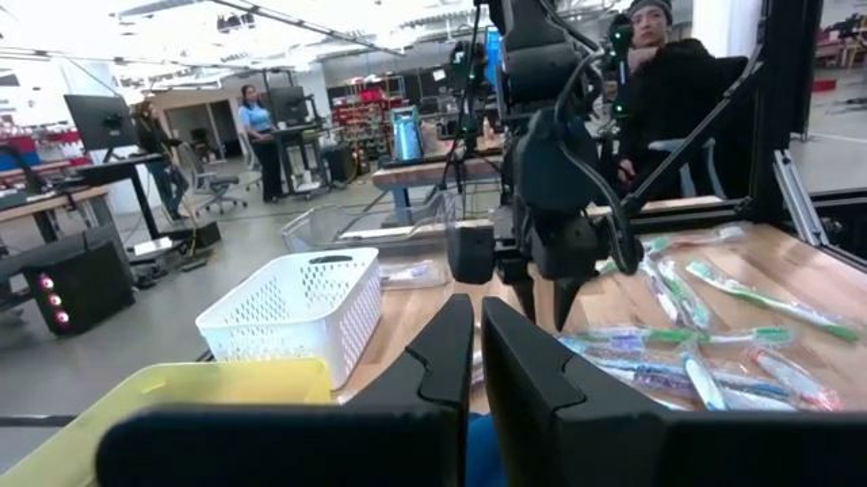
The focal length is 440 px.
Is the hand placed to the left of the yellow tray at (x=287, y=380)? Answer yes or no.
No.

To widen the gripper's gap from the white basket at (x=302, y=326), is a move to the left or to the right needed?
Right.

Does the gripper undershoot the yellow tray at (x=287, y=380) with its fingertips when it advances 9.7 centimetres in its pointing direction? Answer yes or no.
Yes.

